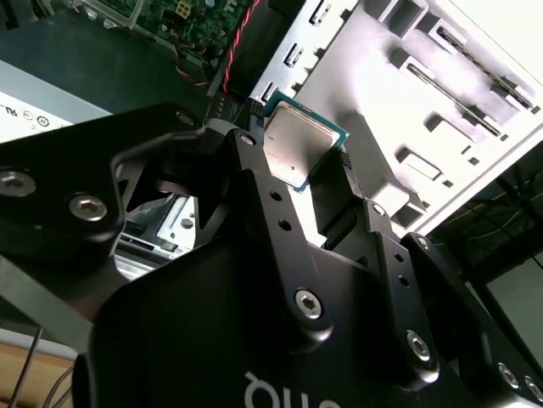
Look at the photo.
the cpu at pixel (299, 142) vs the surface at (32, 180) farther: The cpu at pixel (299, 142)
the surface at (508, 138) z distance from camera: 39 cm
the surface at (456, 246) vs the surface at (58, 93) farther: The surface at (456, 246)
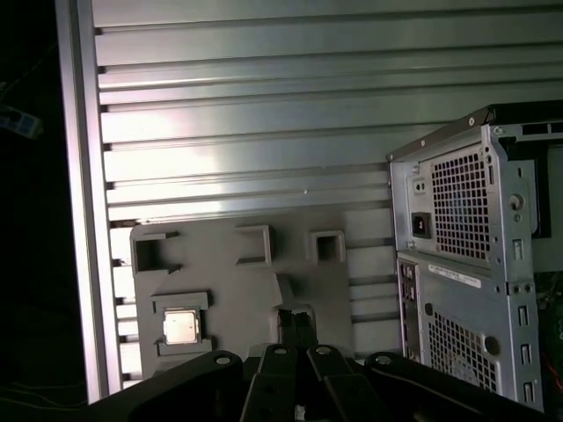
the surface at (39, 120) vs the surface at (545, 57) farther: The surface at (39, 120)
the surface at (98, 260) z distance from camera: 36 cm
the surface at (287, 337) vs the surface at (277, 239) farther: The surface at (277, 239)
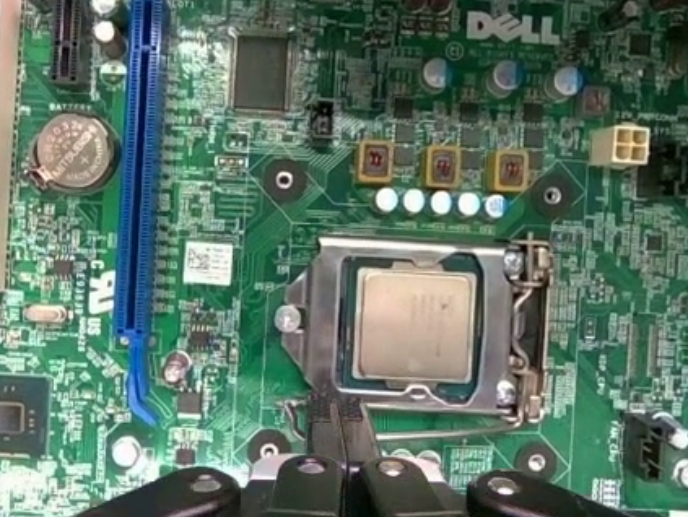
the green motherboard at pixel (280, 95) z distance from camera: 17 cm
